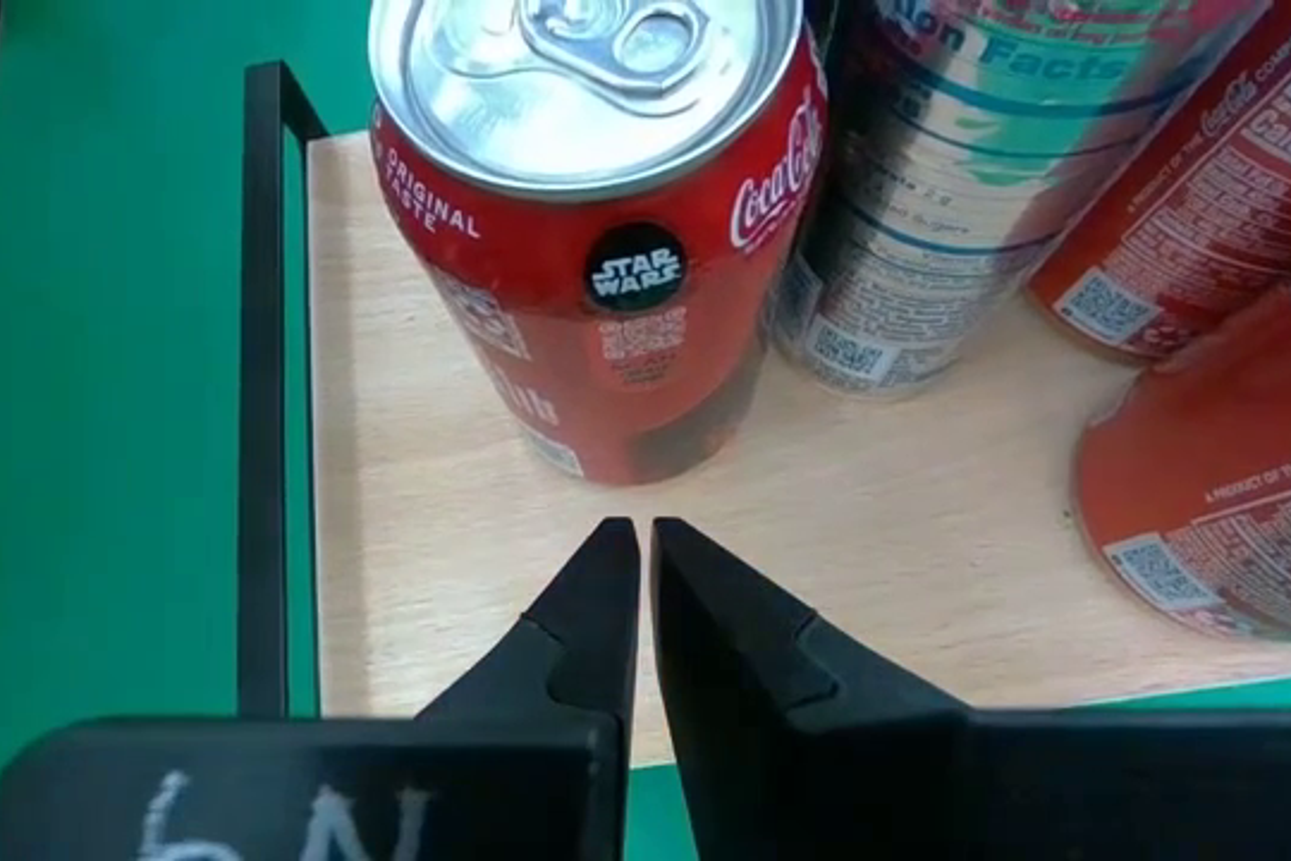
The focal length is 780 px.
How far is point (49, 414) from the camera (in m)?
0.396
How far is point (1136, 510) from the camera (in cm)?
16.3
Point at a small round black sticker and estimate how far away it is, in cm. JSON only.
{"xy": [637, 264], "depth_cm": 9.8}
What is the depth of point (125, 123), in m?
0.452
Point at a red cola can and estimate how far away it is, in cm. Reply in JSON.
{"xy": [598, 130], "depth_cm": 9.3}
